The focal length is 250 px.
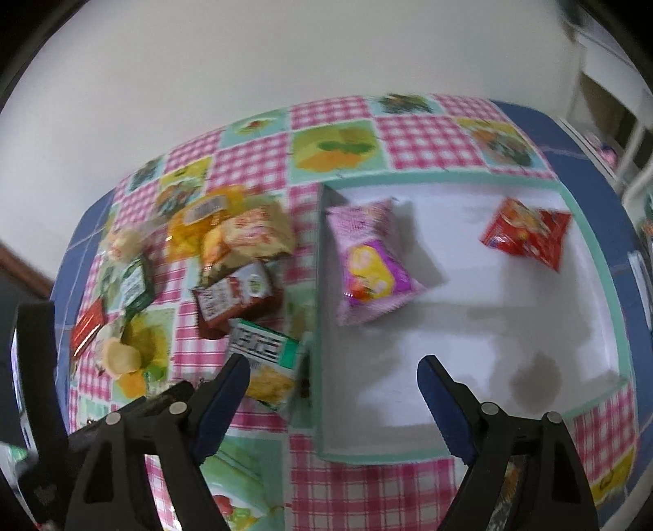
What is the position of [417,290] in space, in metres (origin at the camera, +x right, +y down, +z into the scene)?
(0.059, 0.002, 0.163)

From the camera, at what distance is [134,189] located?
0.35m

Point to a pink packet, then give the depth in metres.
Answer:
(367, 262), 0.168 metres

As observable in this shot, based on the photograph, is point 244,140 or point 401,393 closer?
point 401,393

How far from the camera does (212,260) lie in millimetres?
201

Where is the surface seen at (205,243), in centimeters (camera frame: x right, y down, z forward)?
(-11.9, -4.2, 21.5)

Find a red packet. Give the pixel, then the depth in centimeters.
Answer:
(527, 233), 15.9 centimeters

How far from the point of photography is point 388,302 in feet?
0.54

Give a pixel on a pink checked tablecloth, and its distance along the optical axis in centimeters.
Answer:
(367, 490), 13.5 centimeters

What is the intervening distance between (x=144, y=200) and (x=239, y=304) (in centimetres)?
33.6

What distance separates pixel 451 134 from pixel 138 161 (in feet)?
1.96

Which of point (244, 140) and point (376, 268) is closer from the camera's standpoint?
point (376, 268)

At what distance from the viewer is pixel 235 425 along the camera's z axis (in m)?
0.17

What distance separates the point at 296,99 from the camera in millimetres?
336

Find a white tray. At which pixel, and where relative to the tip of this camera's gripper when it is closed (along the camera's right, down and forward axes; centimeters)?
(381,395), offset (3.5, 4.0, 3.6)

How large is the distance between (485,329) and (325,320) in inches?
4.98

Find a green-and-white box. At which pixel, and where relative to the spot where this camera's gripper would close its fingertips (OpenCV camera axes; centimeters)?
(265, 351), offset (-4.7, 0.9, 4.0)

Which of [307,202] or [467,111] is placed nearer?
[307,202]

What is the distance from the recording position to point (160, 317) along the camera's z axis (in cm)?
23.1

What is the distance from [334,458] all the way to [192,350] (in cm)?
16.2

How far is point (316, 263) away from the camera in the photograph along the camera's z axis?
0.19 m

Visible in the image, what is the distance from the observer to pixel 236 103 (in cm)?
32.6
